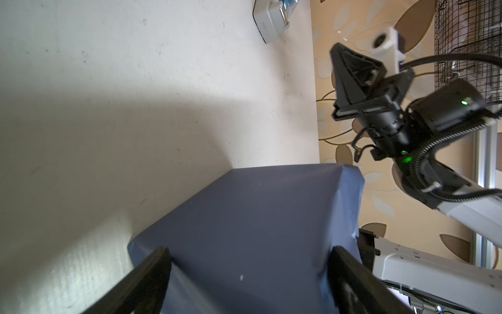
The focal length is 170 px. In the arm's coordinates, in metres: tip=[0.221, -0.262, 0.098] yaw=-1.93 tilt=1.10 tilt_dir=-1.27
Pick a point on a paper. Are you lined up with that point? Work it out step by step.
Paper: pixel (339, 190)
Where the gripper would land, going straight down: (156, 231)
Error right in the picture: about 0.057 m
Error up in the picture: about 0.031 m
Picture right, in the arm's axes = (cos(yaw), sin(yaw)) = (cos(-1.93), sin(-1.93)) = (-0.352, -0.936)
Picture up, in the arm's axes = (-sin(yaw), cos(yaw)) = (0.936, -0.352)
Move = error right * picture right + error up * picture up = 0.057 * (-0.352, -0.936) + 0.031 * (0.936, -0.352) = (0.009, -0.064) m
New position = tip + move = (0.221, -0.262) + (0.009, -0.064) = (0.230, -0.326) m
Length of the move = sqrt(0.009^2 + (-0.064)^2) = 0.065 m
Lined up (within 0.02 m)? 0.065 >= 0.02, so no
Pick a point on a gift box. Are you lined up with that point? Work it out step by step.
Gift box: pixel (258, 231)
Where the gripper would land, going straight down: (156, 231)
Error right in the picture: about 0.007 m
Error up in the picture: about 0.011 m
Picture right, in the arm's axes = (cos(yaw), sin(yaw)) = (cos(-1.93), sin(-1.93)) = (-0.352, -0.936)
Picture up, in the arm's axes = (-sin(yaw), cos(yaw)) = (0.936, -0.352)
Move = error right * picture right + error up * picture up = 0.007 * (-0.352, -0.936) + 0.011 * (0.936, -0.352) = (0.008, -0.010) m
New position = tip + move = (0.221, -0.262) + (0.008, -0.010) = (0.229, -0.272) m
Length of the move = sqrt(0.008^2 + (-0.010)^2) = 0.013 m
Lined up (within 0.02 m)? 0.013 < 0.02, so yes
